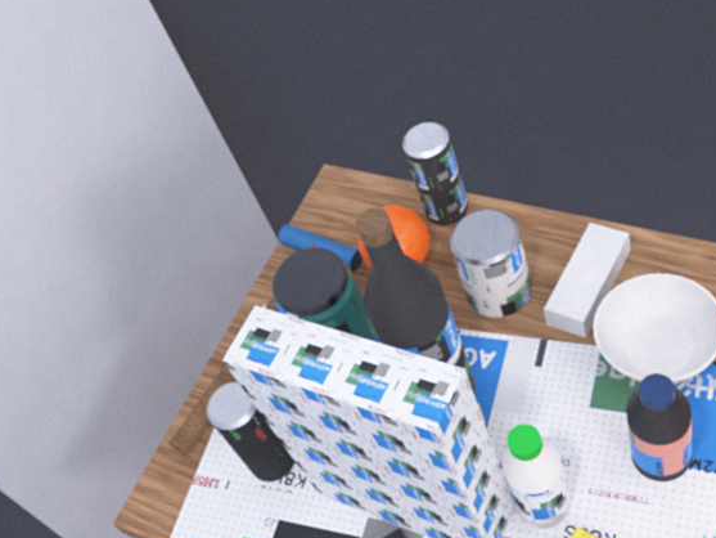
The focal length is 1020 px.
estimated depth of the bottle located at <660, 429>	910 millimeters
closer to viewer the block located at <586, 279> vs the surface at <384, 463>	the surface at <384, 463>
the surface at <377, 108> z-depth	2370 millimeters
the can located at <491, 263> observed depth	1058 millimeters
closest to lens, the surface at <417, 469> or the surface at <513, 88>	the surface at <417, 469>
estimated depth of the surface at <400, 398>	789 millimeters
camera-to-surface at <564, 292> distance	1100 millimeters
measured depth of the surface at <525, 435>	898 millimeters
